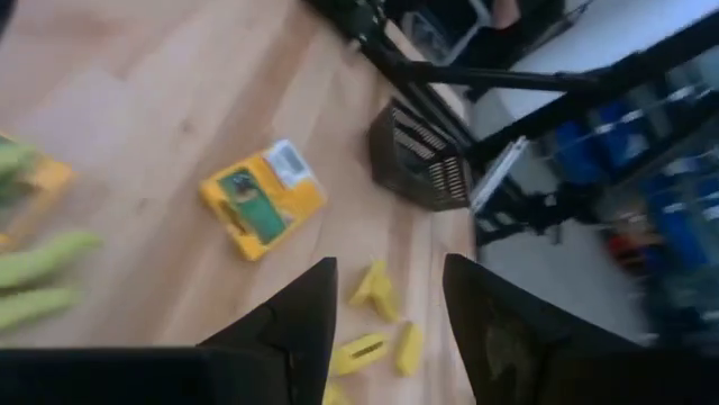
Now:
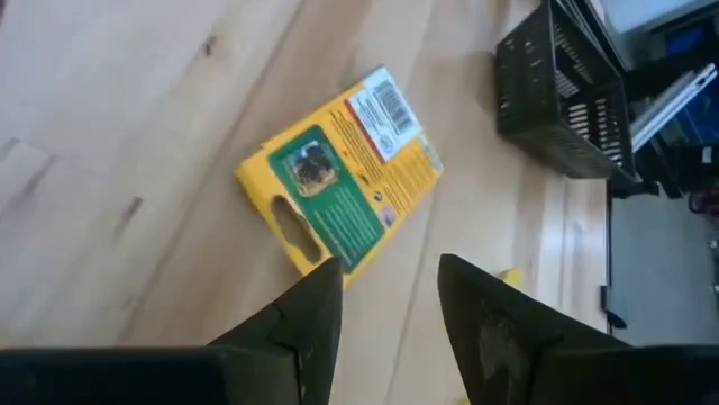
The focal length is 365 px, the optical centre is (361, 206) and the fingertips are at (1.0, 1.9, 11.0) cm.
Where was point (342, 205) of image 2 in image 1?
[260, 209]
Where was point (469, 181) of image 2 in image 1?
[351, 209]
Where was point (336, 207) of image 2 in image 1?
[256, 210]
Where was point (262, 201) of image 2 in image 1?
[213, 202]
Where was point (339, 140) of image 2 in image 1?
[259, 175]
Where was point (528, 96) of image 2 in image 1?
[384, 155]
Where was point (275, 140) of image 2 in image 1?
[221, 172]
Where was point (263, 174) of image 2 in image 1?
[213, 188]
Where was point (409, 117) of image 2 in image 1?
[303, 166]
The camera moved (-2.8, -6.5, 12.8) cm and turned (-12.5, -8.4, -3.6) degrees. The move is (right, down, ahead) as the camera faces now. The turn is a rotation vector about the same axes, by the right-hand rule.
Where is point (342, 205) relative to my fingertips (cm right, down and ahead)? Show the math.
Match in image 1: (260, 209)
Lens distortion: small
Corrected for the turn = (260, 209) rotated by (12.5, 8.4, 3.6) degrees = (317, 125)
Parallax in y = 125 - 205 = -80 px
Pixels from centre = 125 - 206 = -81 px
Depth = (focal length * move down - pixels from centre * move ahead) / parallax = (365 * (-6.5) - (-81) * 12.8) / (-80) = (-2372.5 - (-1036.8)) / (-80) = -1335.7 / (-80) = 16.7 cm
Right of the camera = (x - centre x) * depth / focal length = (342 - 361) * 16.7 / 365 = -0.9 cm
Down from the camera = (y - centre y) * depth / focal length = (205 - 206) * 16.7 / 365 = 0.0 cm
From the fingertips = (right, down, depth) - fingertips = (-0.9, 0.0, 16.7) - (1.0, 1.9, 11.0) = (-1.9, -1.9, 5.7) cm
Would the fingertips close on that exact spot? no
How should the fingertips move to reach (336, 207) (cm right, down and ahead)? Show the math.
Match in image 1: (256, 210)
Lens distortion: small
Corrected for the turn = (256, 210) rotated by (12.5, 8.4, 3.6) degrees = (313, 125)
Parallax in y = 125 - 207 = -82 px
Pixels from centre = 125 - 206 = -81 px
Depth = (focal length * move down - pixels from centre * move ahead) / parallax = (365 * (-6.5) - (-81) * 12.8) / (-82) = (-2372.5 - (-1036.8)) / (-82) = -1335.7 / (-82) = 16.3 cm
Right of the camera = (x - centre x) * depth / focal length = (336 - 361) * 16.3 / 365 = -1.1 cm
Down from the camera = (y - centre y) * depth / focal length = (207 - 206) * 16.3 / 365 = 0.0 cm
From the fingertips = (right, down, depth) - fingertips = (-1.1, 0.0, 16.3) - (1.0, 1.9, 11.0) = (-2.1, -1.9, 5.3) cm
Would the fingertips close on that exact spot? no
